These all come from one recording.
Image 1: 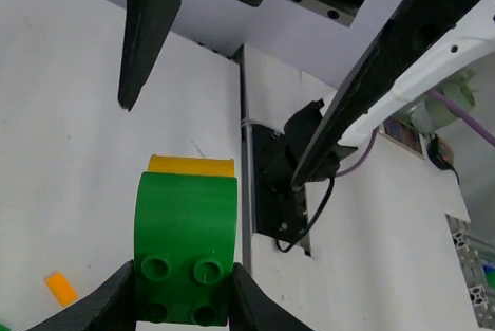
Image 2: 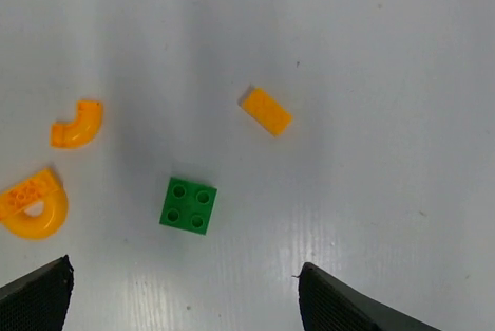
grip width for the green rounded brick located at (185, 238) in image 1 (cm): 3.1
